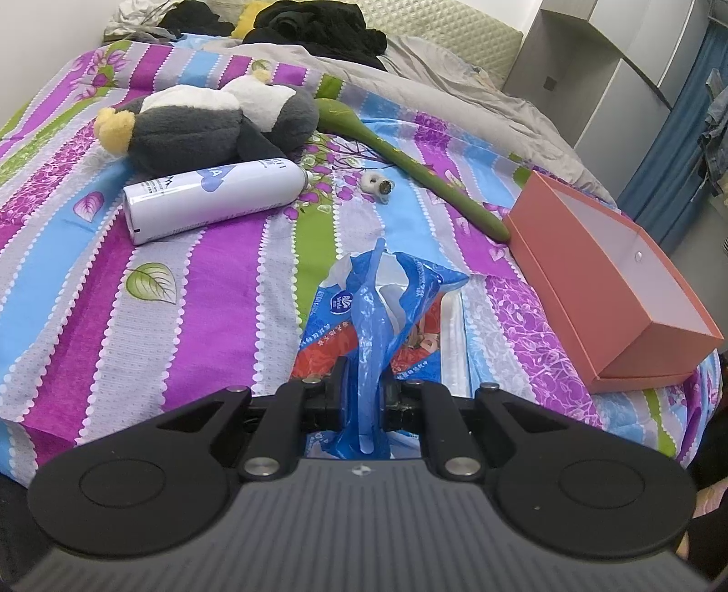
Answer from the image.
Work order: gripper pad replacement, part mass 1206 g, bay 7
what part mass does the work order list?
The work order lists a part mass of 1206 g.
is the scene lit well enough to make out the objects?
Yes, the lighting is bright enough to see the objects clearly.
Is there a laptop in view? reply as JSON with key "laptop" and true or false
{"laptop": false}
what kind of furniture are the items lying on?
They're lying on a bed.
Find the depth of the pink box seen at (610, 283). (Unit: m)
0.294
